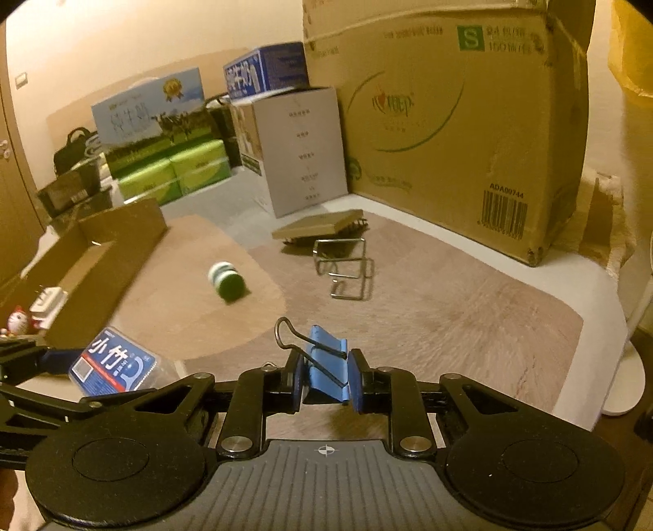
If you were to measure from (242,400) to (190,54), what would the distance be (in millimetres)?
2054

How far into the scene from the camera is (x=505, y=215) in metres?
0.29

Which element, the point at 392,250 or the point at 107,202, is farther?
the point at 107,202

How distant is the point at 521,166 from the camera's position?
0.798 feet

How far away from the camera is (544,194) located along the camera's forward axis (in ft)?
0.78

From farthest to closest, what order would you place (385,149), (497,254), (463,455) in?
(385,149)
(497,254)
(463,455)

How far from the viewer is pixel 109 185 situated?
2.015 ft

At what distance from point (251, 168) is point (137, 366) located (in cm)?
38.4

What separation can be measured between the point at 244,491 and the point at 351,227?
0.37m

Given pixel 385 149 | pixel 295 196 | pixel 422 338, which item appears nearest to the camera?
pixel 422 338

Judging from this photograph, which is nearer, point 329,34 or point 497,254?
point 497,254

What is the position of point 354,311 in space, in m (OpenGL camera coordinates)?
(0.027, -0.026, -0.280)

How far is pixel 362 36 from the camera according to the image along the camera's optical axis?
1.001ft

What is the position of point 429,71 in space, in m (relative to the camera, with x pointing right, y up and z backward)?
(0.116, 0.234, -0.266)

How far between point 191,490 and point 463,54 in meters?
0.36

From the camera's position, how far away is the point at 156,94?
527mm

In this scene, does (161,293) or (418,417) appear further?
(161,293)

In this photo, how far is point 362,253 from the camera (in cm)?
35.2

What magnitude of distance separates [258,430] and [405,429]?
33mm

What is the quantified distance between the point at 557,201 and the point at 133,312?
0.52 meters

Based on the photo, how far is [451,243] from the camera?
1.134 feet

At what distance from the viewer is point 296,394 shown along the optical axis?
97 mm

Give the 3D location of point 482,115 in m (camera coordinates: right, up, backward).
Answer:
(0.161, 0.171, -0.249)
